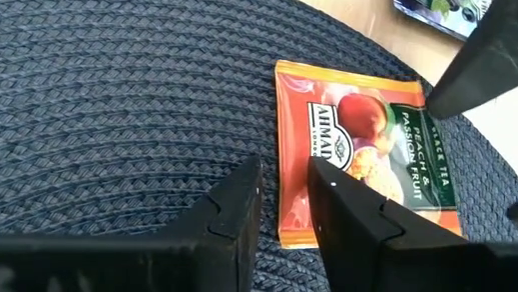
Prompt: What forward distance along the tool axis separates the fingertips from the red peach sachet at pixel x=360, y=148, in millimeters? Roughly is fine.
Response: 9

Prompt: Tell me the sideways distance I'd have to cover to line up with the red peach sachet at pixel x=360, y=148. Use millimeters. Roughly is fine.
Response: right: 32

